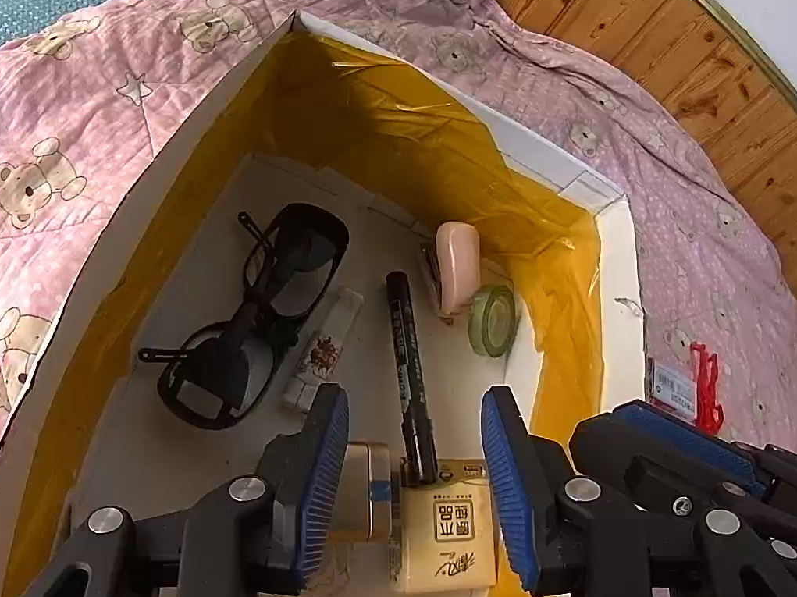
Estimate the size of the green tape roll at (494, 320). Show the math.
True size ≈ 4.8 cm
Opposite edges: (493, 283), (493, 357)
Size in the image = 357 − 283 = 74 px
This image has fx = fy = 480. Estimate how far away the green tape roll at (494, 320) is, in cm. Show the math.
Distance from the camera = focal length × true size / size in the image = 480 × 4.8 / 74 = 31.1 cm
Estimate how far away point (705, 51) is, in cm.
48.1
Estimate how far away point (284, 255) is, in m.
0.260
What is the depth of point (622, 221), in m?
0.264
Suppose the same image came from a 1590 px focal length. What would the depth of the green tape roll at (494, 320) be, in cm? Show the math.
Distance from the camera = focal length × true size / size in the image = 1590 × 4.8 / 74 = 103.1 cm
